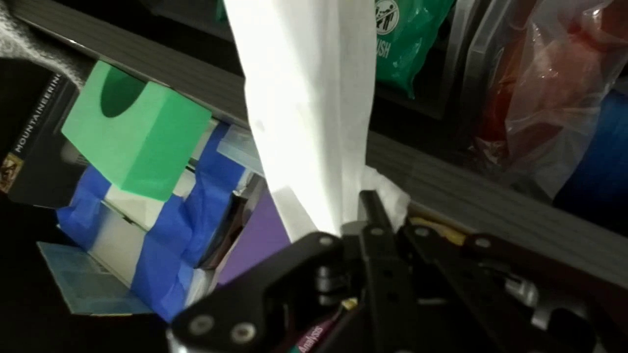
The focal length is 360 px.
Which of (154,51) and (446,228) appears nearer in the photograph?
(446,228)

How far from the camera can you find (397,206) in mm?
150

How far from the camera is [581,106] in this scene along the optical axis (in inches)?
10.60

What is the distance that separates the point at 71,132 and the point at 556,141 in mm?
388

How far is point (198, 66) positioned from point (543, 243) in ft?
0.715

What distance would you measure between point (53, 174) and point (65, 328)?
0.222 meters

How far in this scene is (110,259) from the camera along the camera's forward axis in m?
0.363

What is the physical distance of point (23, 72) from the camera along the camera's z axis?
1.752ft

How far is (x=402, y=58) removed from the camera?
317 mm

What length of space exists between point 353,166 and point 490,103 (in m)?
0.201

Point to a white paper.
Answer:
(303, 122)

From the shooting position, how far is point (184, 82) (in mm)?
236

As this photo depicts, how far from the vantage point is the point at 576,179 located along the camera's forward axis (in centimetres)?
33.1

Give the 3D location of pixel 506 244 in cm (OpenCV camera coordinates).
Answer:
(6.3, 2.3, 11.9)

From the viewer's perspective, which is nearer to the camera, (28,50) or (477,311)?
(477,311)

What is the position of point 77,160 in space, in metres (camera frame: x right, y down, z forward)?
(-0.366, -0.025, 0.557)

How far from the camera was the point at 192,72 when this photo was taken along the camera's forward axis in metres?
0.236

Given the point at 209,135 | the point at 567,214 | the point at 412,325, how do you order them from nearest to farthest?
the point at 412,325, the point at 567,214, the point at 209,135
